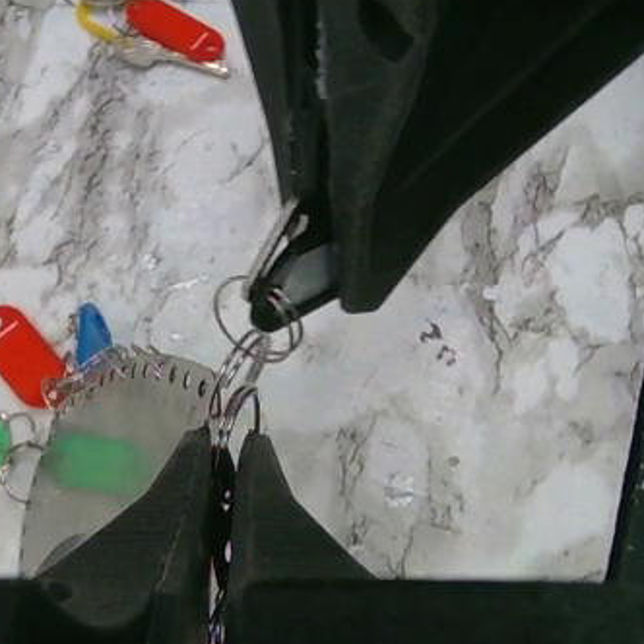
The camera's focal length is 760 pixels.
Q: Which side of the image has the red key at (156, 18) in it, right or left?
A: Left
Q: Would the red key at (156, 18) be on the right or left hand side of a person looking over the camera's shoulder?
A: Left
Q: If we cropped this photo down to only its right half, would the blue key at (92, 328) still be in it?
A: No
